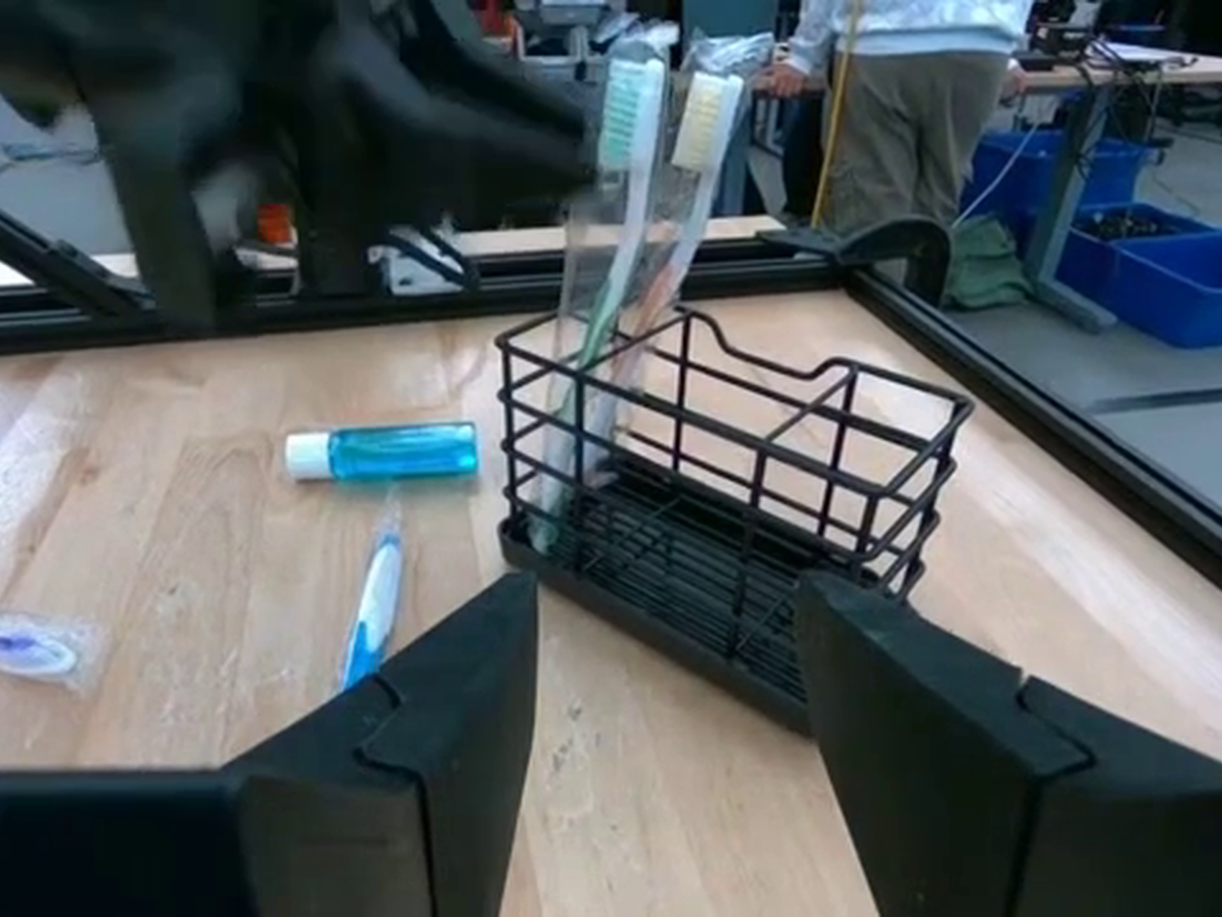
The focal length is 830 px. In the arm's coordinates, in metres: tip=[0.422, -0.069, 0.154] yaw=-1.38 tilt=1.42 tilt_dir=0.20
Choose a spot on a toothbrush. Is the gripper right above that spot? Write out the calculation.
Toothbrush: pixel (26, 653)
Going straight down, the gripper lands: below the image
Offset right in the image ≈ -0.215 m
Offset up in the image ≈ 0.138 m
Image right, in the arm's axes = (cos(yaw), sin(yaw)) = (cos(-1.38), sin(-1.38)) = (0.190, -0.982)
Image up, in the arm's axes = (-sin(yaw), cos(yaw)) = (0.982, 0.190)
Move = offset right × image right + offset up × image up = -0.215 × (0.190, -0.982) + 0.138 × (0.982, 0.190) = (0.095, 0.237) m
Target = tip + move = (0.422, -0.069) + (0.095, 0.237) = (0.517, 0.168) m
Length of the move = √(0.095² + 0.237²) = 0.255 m
Lined up (within 0.02 m)? 0.255 ≥ 0.02, so no
